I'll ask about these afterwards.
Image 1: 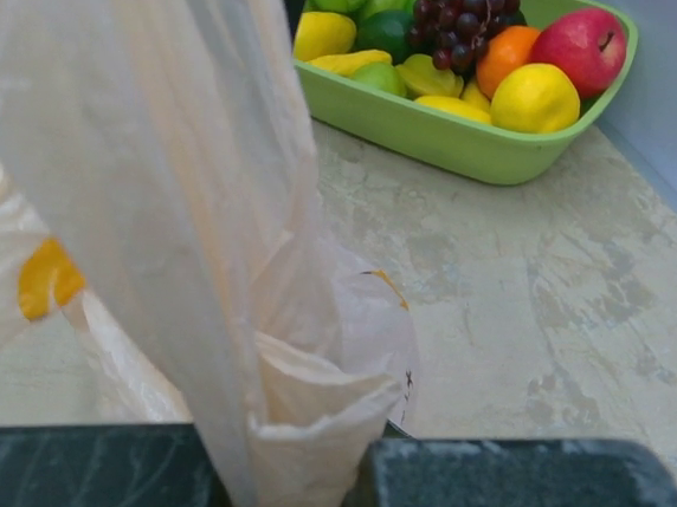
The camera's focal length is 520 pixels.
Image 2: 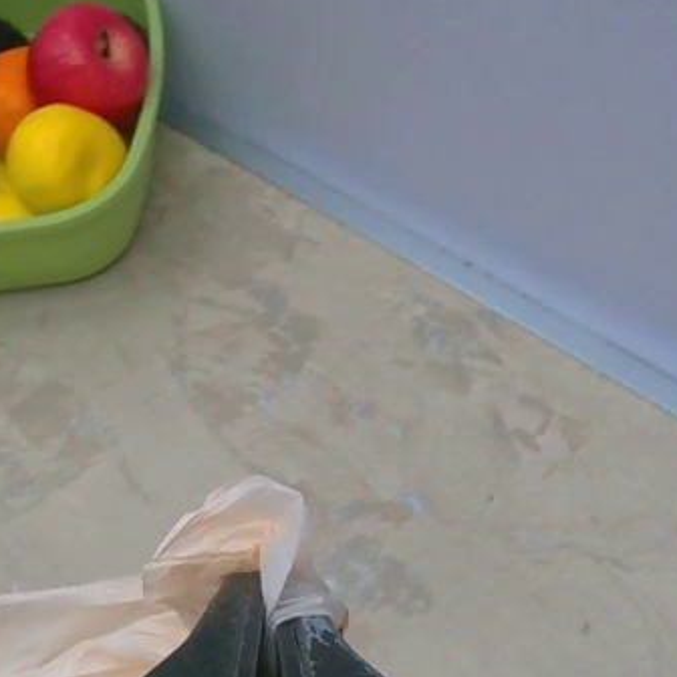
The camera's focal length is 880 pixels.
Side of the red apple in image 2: left.
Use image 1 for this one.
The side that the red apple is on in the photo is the right.
